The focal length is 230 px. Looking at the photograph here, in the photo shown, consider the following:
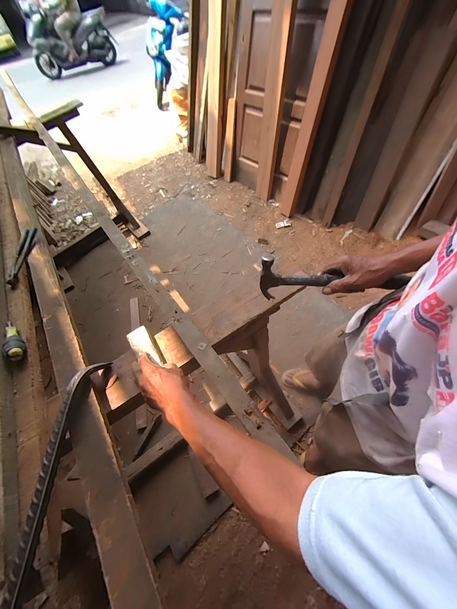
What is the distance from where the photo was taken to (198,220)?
1.914 meters

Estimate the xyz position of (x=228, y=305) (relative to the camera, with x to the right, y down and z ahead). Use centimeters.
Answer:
(-0.1, 0.4, 60.6)

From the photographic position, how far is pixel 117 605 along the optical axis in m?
0.312

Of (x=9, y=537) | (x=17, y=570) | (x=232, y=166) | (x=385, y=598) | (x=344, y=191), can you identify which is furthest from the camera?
(x=232, y=166)

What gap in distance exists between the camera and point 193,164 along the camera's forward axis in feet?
7.709

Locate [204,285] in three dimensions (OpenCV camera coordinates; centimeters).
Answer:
(-16.3, -12.9, 156.9)

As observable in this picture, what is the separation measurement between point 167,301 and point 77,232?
1.863 meters

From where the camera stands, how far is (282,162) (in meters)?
1.677

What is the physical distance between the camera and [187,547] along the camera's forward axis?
0.888 metres

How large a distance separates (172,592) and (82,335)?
1.203m

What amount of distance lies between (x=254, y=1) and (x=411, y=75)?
0.864 meters

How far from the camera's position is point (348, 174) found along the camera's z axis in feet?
4.587

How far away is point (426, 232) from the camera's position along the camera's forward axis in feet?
4.448

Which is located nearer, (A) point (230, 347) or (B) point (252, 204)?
(A) point (230, 347)

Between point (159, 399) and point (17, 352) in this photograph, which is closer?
point (159, 399)

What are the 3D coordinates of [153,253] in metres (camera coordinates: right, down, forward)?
(-0.560, -0.382, 1.731)

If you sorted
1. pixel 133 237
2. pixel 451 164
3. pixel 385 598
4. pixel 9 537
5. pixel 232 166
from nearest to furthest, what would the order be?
1. pixel 385 598
2. pixel 9 537
3. pixel 451 164
4. pixel 133 237
5. pixel 232 166

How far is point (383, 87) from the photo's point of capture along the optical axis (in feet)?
3.669

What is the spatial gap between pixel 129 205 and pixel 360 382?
228.6 centimetres

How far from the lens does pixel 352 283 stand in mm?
445

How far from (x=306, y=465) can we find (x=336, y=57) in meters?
1.762

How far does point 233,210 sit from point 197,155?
2.775 ft

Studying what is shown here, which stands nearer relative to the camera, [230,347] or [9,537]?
[9,537]
